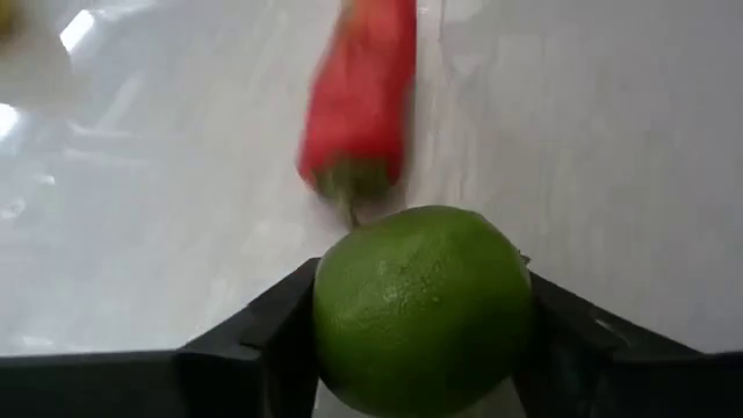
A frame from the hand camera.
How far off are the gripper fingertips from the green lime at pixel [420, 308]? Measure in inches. The Euclidean distance from the gripper fingertips to the green lime at pixel [420, 308] is 1.5 in.
